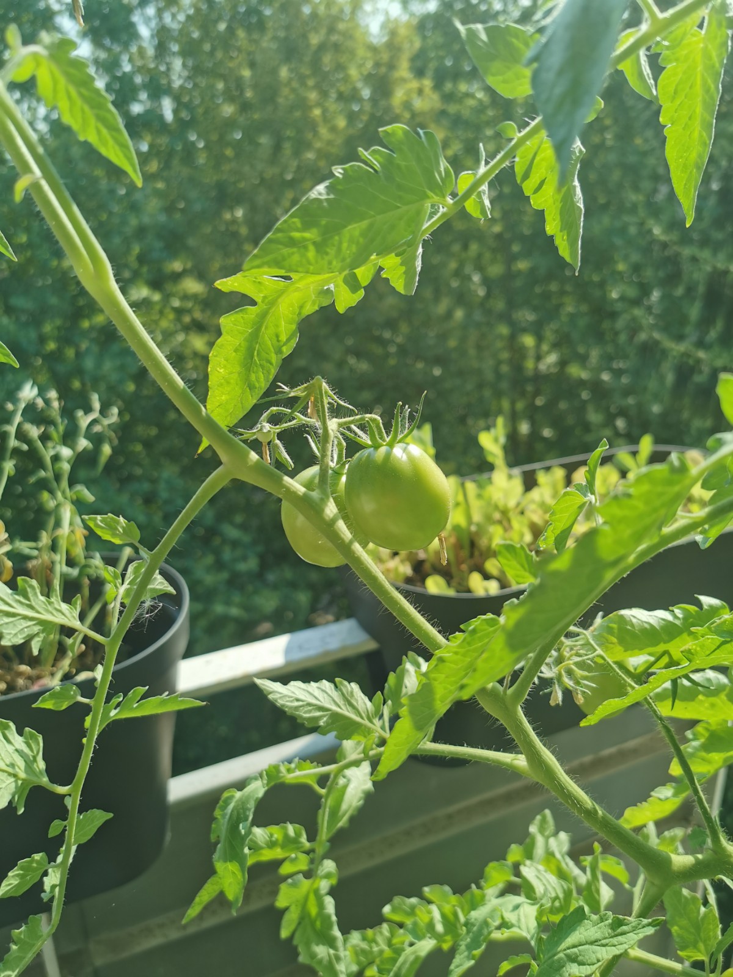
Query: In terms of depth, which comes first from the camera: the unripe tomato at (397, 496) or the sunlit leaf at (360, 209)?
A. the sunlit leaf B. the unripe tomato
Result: A
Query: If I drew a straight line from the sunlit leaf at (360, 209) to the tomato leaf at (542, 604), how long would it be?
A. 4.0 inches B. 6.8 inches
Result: B
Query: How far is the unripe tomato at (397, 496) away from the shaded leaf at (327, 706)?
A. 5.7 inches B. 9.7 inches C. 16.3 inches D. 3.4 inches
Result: A
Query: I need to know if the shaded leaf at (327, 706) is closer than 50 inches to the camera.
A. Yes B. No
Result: A
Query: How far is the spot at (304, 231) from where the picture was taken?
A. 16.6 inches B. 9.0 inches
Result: A
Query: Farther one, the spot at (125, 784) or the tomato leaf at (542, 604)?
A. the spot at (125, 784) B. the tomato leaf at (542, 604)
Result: A
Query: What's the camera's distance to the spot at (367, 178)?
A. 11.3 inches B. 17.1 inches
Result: B
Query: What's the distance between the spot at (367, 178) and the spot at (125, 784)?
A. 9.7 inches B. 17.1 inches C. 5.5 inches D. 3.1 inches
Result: B
